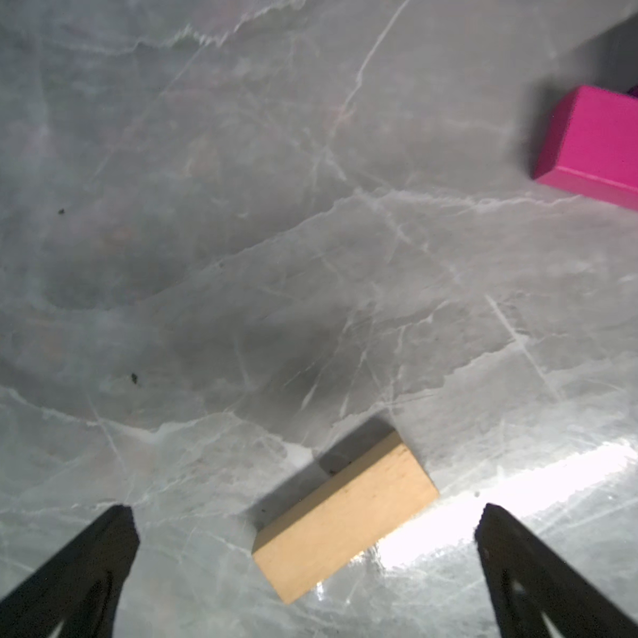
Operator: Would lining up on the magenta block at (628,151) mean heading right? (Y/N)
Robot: Y
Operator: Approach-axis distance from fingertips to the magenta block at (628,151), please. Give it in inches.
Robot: approximately 3 inches
